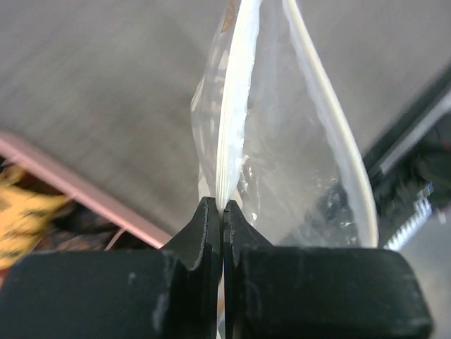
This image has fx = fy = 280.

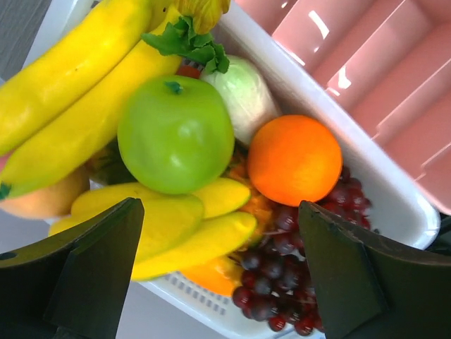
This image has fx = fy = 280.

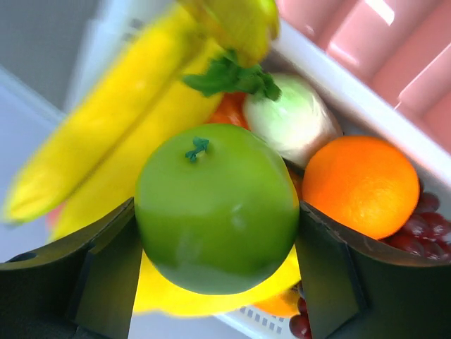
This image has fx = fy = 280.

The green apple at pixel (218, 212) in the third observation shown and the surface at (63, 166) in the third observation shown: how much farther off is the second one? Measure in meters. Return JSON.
{"value_m": 0.07}

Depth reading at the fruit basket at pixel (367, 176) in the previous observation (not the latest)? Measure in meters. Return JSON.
{"value_m": 0.25}

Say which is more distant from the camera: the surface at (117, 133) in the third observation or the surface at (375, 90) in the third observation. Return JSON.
{"value": "surface at (375, 90) in the third observation"}

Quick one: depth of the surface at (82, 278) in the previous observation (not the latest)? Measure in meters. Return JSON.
{"value_m": 0.09}

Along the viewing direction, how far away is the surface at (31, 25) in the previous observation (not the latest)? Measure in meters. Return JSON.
{"value_m": 0.29}

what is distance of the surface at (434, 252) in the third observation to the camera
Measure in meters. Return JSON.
{"value_m": 0.20}

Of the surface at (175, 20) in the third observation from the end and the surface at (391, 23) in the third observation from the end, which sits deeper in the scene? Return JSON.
{"value": "surface at (391, 23) in the third observation from the end"}

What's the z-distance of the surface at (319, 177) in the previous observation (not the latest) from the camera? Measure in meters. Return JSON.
{"value_m": 0.21}

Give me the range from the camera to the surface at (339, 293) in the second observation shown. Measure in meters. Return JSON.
{"value_m": 0.10}

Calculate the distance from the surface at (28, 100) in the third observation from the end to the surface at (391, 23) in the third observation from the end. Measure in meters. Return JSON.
{"value_m": 0.50}

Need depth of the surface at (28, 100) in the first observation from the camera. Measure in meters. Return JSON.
{"value_m": 0.31}

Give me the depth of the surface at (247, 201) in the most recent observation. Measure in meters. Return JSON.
{"value_m": 0.11}

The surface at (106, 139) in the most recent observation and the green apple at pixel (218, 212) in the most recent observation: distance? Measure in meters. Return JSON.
{"value_m": 0.11}

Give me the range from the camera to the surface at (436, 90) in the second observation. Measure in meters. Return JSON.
{"value_m": 0.27}

